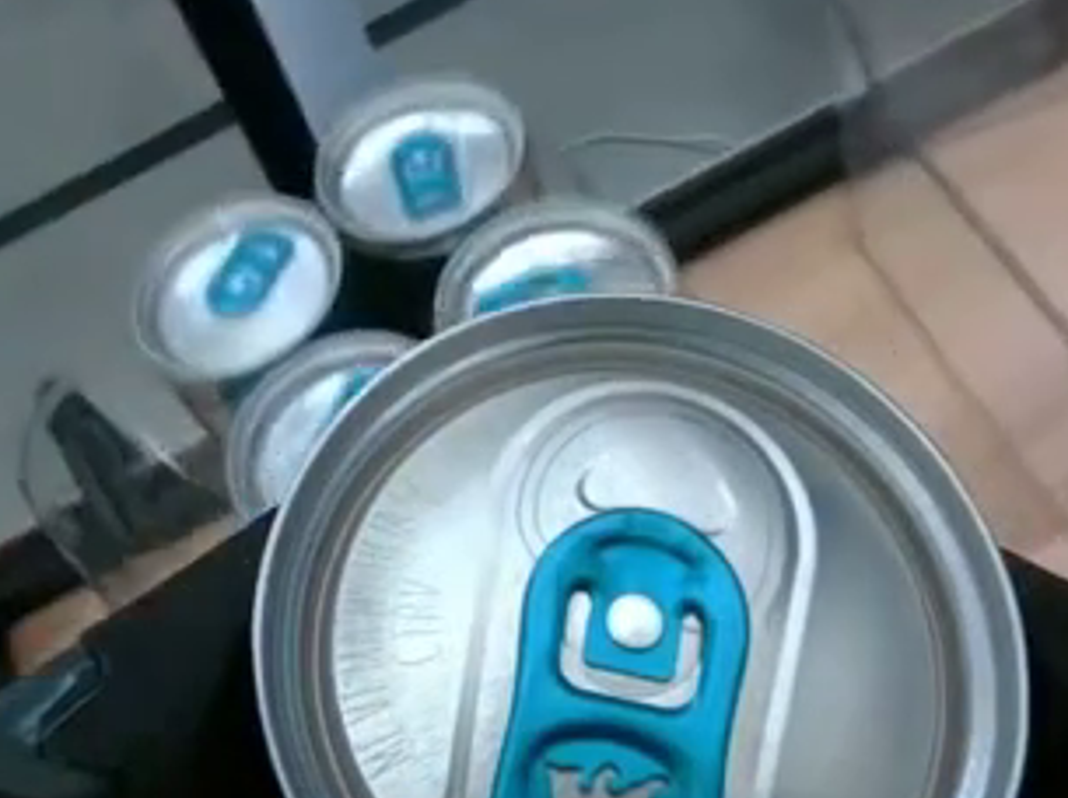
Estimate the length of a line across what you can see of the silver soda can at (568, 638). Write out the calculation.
True span ~ 5.3 cm
Edge pixels: (253, 643), (1020, 633)
Apparent span = sqrt((1020 - 253)**2 + (643 - 633)**2) = 767 px
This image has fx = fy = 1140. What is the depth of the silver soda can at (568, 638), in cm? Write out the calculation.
Distance from the camera = focal length * true span / apparent span = 1140 * 5.3 / 767 = 7.9 cm
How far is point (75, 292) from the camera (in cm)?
165.7
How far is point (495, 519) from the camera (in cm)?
8.3
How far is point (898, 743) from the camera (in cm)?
7.6
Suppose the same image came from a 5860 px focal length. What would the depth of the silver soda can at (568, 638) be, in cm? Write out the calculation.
Distance from the camera = focal length * true span / apparent span = 5860 * 5.3 / 767 = 40.5 cm
